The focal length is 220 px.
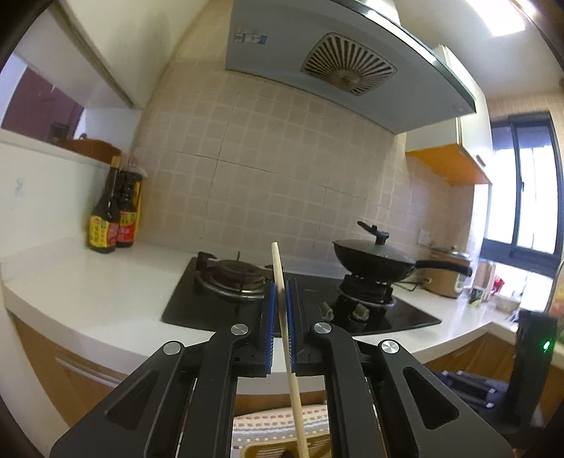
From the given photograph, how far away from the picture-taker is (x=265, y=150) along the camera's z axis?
0.79 metres

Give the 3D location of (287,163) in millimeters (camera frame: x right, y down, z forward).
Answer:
(22, -273, 820)

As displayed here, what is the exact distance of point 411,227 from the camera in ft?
3.42

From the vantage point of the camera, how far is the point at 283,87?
0.77 m

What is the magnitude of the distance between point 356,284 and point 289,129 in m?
0.64

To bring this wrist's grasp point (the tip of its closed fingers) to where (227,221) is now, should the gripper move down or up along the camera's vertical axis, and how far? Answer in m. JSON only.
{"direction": "up", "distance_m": 0.079}

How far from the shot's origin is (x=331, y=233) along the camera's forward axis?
909mm

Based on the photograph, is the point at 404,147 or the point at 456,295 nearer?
the point at 456,295

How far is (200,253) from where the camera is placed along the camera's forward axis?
523 millimetres

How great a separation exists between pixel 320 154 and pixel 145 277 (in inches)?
30.52

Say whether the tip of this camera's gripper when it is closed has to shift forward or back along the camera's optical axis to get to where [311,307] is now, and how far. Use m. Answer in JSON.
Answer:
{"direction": "back", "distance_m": 0.037}

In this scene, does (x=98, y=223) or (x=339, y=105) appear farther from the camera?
(x=339, y=105)

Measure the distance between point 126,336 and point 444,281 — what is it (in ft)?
4.02

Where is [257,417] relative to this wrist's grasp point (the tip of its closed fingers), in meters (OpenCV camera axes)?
(-0.037, 0.245, 0.109)

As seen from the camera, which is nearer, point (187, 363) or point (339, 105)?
point (187, 363)

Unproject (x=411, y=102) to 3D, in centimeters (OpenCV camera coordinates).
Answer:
(52.6, -53.2, 64.2)

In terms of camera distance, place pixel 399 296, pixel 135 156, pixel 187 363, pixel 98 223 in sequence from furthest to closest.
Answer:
pixel 399 296
pixel 135 156
pixel 98 223
pixel 187 363

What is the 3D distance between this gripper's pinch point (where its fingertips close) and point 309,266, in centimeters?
77.2

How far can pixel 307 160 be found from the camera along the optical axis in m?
0.84

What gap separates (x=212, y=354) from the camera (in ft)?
0.20

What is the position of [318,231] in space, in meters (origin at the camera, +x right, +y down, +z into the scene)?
(0.154, -0.010, 0.892)

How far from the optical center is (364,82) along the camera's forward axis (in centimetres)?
64.0

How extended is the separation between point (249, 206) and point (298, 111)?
1.475ft

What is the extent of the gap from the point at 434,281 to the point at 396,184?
21.55 inches

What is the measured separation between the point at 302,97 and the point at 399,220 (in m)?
0.77

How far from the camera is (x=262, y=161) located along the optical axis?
2.604 feet

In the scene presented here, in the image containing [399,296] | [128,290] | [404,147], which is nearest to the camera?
[128,290]
